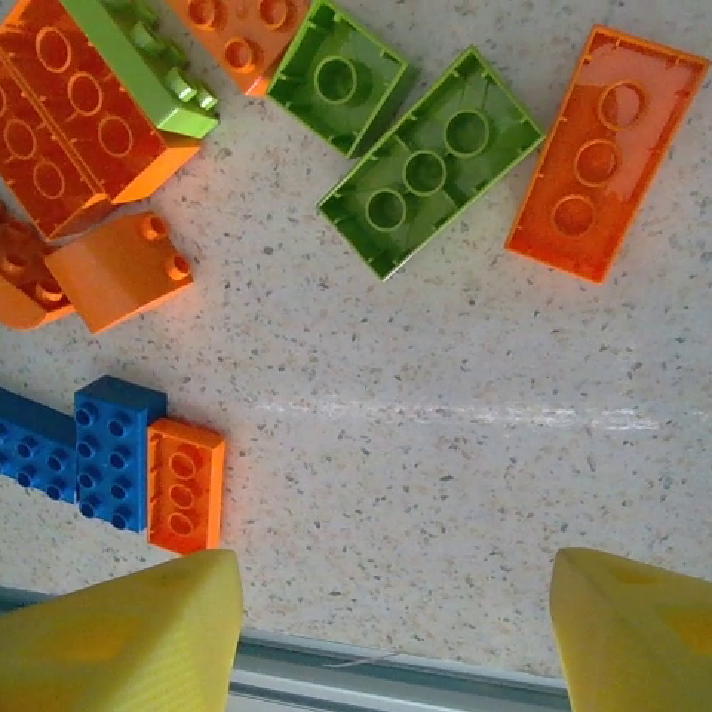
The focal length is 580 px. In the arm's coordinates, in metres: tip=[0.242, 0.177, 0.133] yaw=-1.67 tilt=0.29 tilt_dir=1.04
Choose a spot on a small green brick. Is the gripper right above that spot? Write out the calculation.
Small green brick: at (144, 60)
Spot straight below the gripper: (484, 346)
Error right in the picture ≈ -0.099 m
Error up in the picture ≈ 0.093 m
Picture right, in the arm's axes = (cos(yaw), sin(yaw)) = (cos(-1.67), sin(-1.67)) = (-0.099, -0.995)
Picture up, in the arm's axes = (-sin(yaw), cos(yaw)) = (0.995, -0.099)
Move = error right × picture right + error up × picture up = -0.099 × (-0.099, -0.995) + 0.093 × (0.995, -0.099) = (0.102, 0.089) m
Target = tip + move = (0.242, 0.177) + (0.102, 0.089) = (0.344, 0.266) m
Length of the move = √(0.102² + 0.089²) = 0.135 m
Lined up (within 0.02 m)? 0.135 ≥ 0.02, so no
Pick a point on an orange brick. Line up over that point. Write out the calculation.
Orange brick: at (187, 456)
Spot straight below the gripper: (484, 346)
Error right in the picture ≈ -0.119 m
Error up in the picture ≈ -0.053 m
Picture right, in the arm's axes = (cos(yaw), sin(yaw)) = (cos(-1.67), sin(-1.67)) = (-0.099, -0.995)
Picture up, in the arm's axes = (-sin(yaw), cos(yaw)) = (0.995, -0.099)
Move = error right × picture right + error up × picture up = -0.119 × (-0.099, -0.995) + (-0.053) × (0.995, -0.099) = (-0.041, 0.124) m
Target = tip + move = (0.242, 0.177) + (-0.041, 0.124) = (0.201, 0.301) m
Length of the move = √((-0.041)² + 0.124²) = 0.131 m
Already lined up (within 0.02 m)? 0.131 ≥ 0.02, so no
